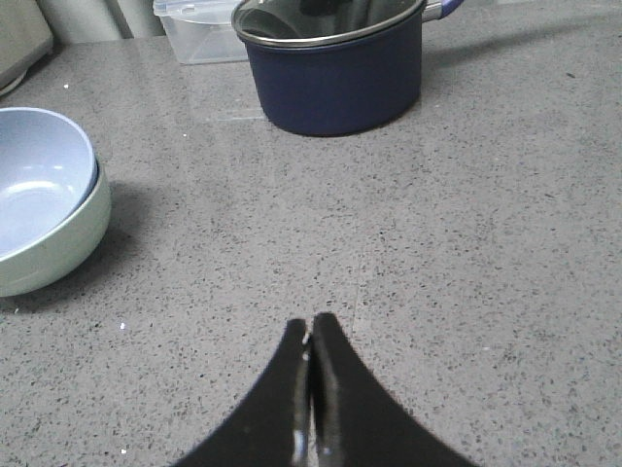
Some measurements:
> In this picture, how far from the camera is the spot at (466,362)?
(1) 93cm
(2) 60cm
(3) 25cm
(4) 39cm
(3)
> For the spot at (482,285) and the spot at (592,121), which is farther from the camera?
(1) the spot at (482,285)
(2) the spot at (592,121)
(2)
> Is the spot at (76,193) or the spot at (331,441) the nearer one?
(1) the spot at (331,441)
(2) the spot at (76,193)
(1)
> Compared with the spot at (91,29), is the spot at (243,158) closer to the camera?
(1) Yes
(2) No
(1)
